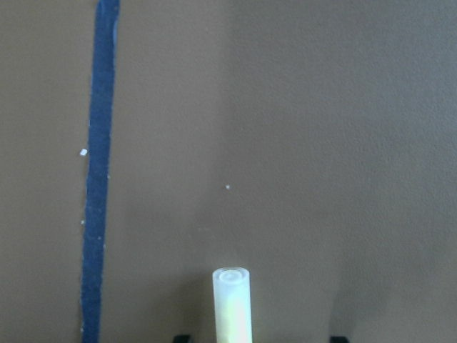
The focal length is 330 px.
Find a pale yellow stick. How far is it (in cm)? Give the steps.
Pixel: (233, 304)
Edges: (214, 306), (250, 304)
Apparent size = √((250 - 214)² + (306 - 304)²) = 36 px
True size ≈ 1.6 cm
Distance from the camera = focal length × true size / apparent size = 330 × 1.6 / 36 = 14.7 cm
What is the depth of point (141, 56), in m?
0.137
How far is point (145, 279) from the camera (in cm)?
15.2
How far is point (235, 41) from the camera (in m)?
0.135
